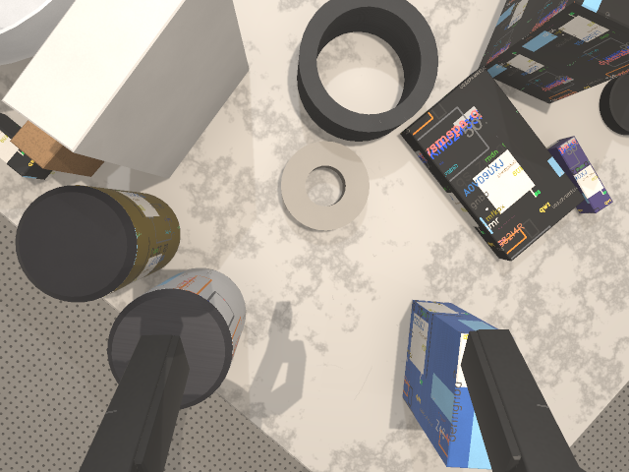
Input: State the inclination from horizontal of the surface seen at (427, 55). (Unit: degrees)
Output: Roughly 0 deg
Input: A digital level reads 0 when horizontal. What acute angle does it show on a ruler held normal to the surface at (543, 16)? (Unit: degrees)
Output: Roughly 0 deg
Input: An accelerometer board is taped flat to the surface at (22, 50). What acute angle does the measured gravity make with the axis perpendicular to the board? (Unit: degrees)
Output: Roughly 79 deg
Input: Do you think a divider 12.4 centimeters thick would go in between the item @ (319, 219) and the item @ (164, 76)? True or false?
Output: False
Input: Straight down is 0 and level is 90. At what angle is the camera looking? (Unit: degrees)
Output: Roughly 5 deg
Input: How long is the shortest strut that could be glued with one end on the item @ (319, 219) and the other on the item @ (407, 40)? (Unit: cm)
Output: Roughly 0.7 centimeters
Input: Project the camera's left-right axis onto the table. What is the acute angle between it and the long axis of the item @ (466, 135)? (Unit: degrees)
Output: Roughly 50 deg
